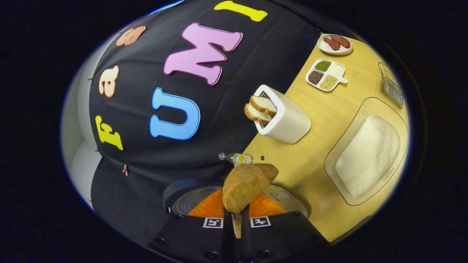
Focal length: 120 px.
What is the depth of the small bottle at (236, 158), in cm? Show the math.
Physical size ≈ 17.6 cm
Opposite edges: (218, 158), (252, 159)
Size in pixels = √((252 - 218)² + (159 - 158)²) = 34 px
Depth = focal length × physical size / size in pixels = 120 × 17.6 / 34 = 62.1 cm
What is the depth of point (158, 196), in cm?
70.4
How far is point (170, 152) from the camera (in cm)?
65.3
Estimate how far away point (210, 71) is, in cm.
48.0
